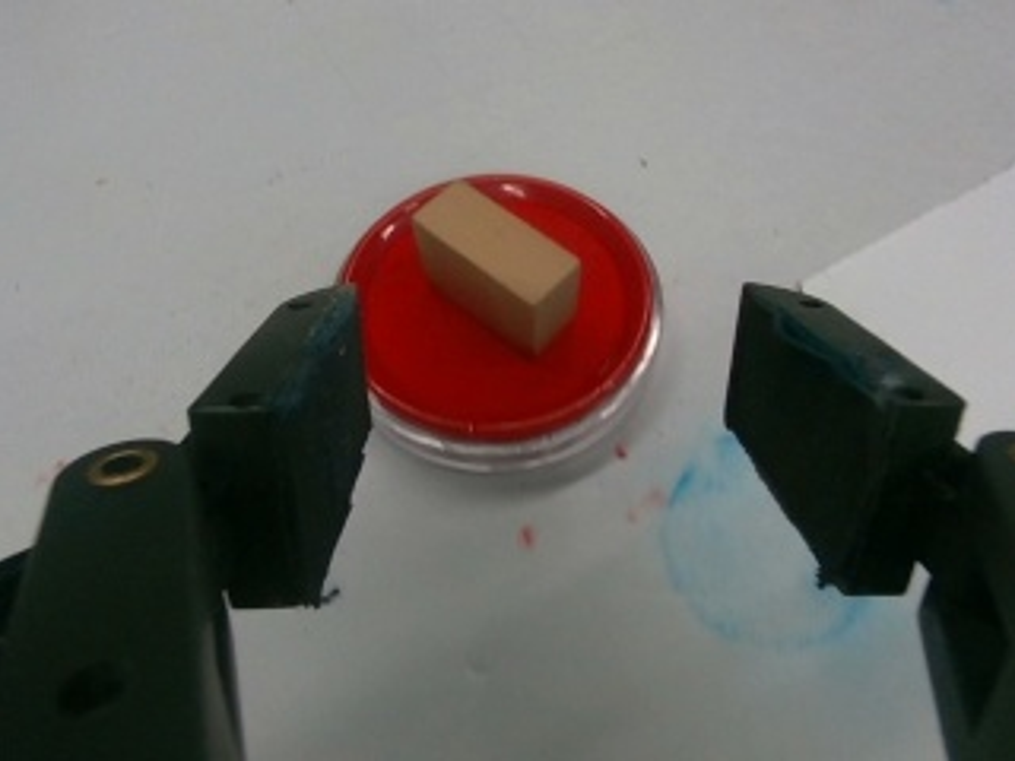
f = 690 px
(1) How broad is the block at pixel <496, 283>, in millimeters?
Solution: About 24 millimeters, judging by the image.
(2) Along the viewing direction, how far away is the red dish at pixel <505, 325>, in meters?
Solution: Its depth is about 0.151 meters.
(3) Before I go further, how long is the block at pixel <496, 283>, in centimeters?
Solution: It's 4.0 centimeters long.
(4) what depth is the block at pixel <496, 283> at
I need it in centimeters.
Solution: 14.0 centimeters or so.
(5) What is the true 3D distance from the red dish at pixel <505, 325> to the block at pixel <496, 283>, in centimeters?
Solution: Around 1.3 centimeters.
